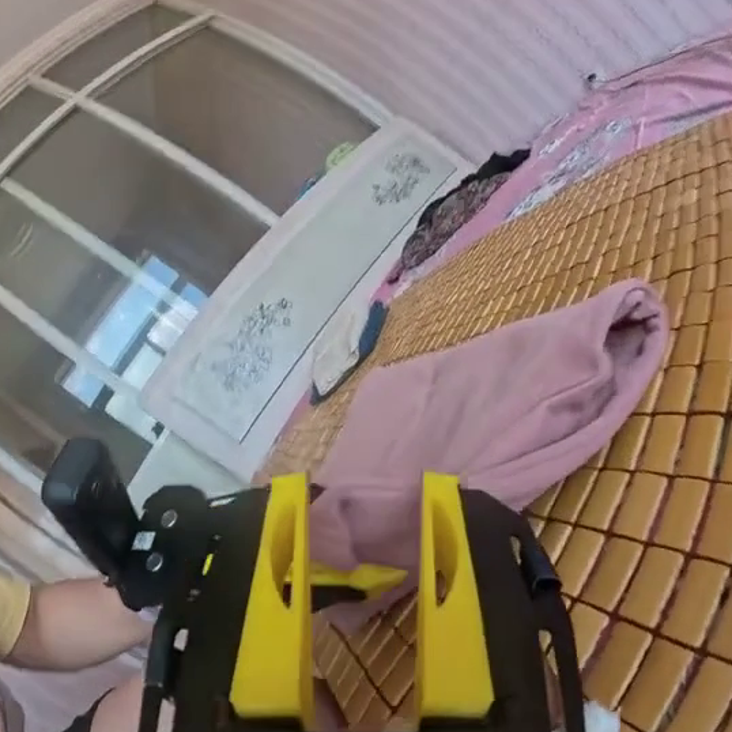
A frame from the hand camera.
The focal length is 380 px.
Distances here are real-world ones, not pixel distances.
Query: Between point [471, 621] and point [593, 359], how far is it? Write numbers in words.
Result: Eight inches
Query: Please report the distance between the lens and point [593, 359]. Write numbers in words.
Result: Eight inches
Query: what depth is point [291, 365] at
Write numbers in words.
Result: Fifty-seven inches
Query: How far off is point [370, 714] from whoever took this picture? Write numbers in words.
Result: Seven inches
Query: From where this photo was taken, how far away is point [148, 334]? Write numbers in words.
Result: Fifty-seven inches
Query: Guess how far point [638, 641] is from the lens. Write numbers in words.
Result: Four inches
